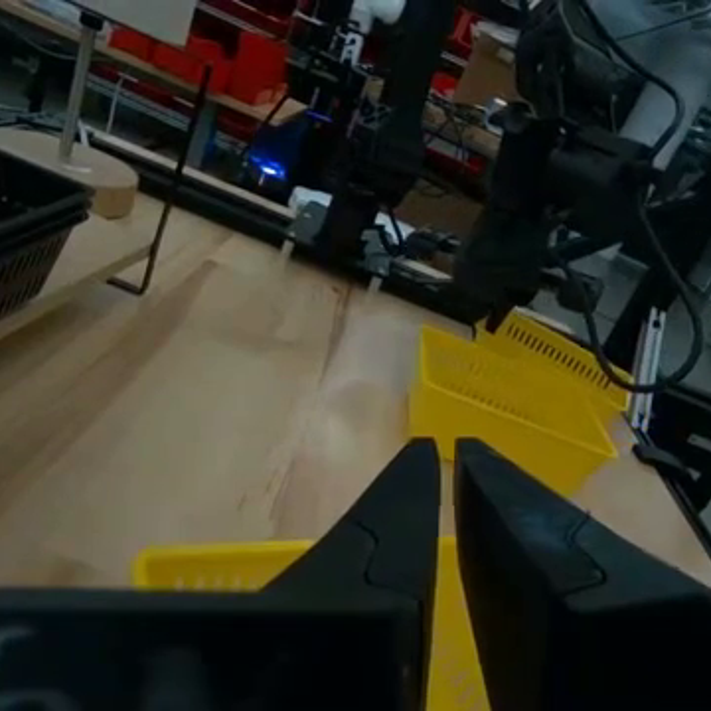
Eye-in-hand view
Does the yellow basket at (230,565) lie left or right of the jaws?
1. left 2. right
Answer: 1
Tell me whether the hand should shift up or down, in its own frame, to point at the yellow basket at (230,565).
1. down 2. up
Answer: 1
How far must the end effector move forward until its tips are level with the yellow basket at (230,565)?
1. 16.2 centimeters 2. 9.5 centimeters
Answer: 2
